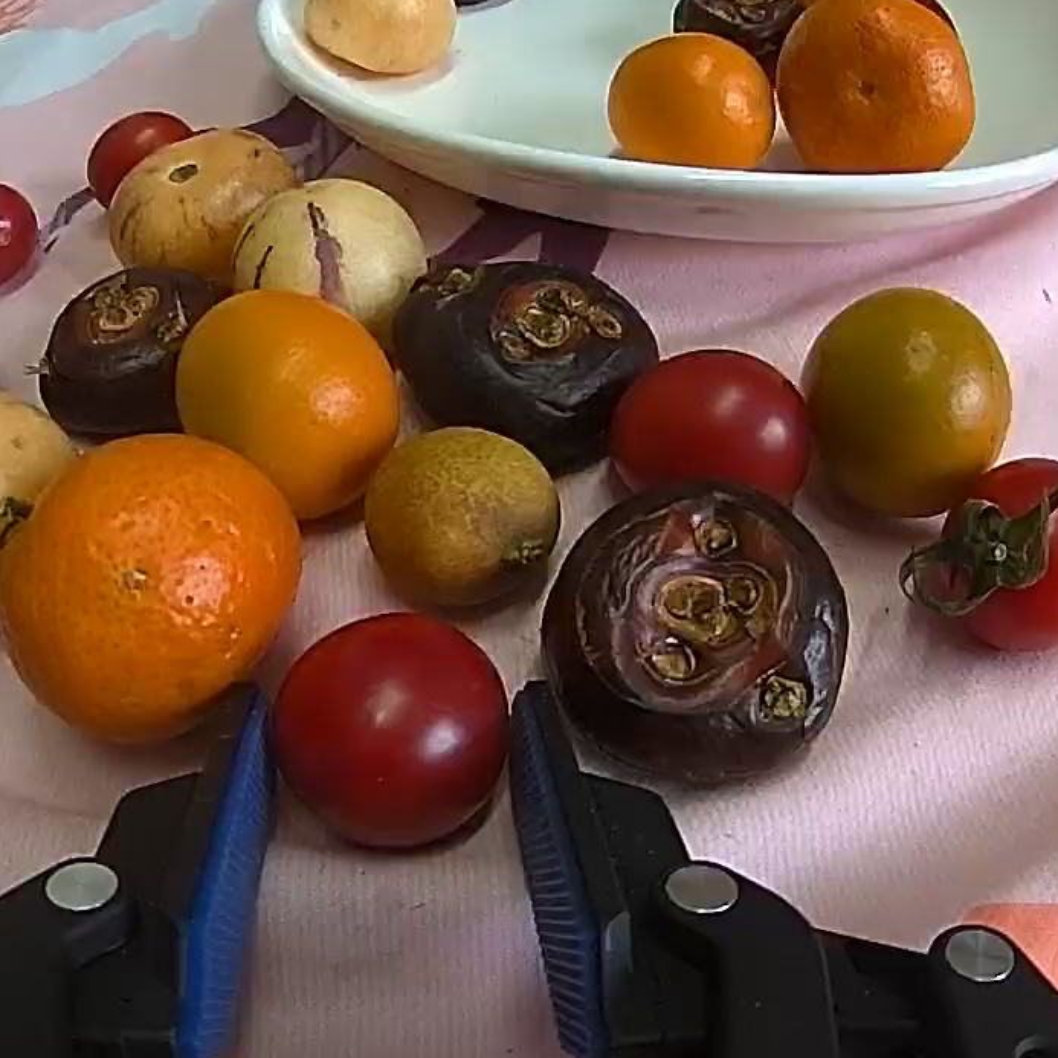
> Relative to the dark purple fruit at column 698, row 608, is the camera's pointing error a leftward one? Answer in JSON.
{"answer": "yes"}
> Knock the red tomato at column 393, row 712 into the dark purple fruit at column 698, row 608: which way does the dark purple fruit at column 698, row 608 go on camera, left or right? Answer in JSON.
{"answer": "right"}
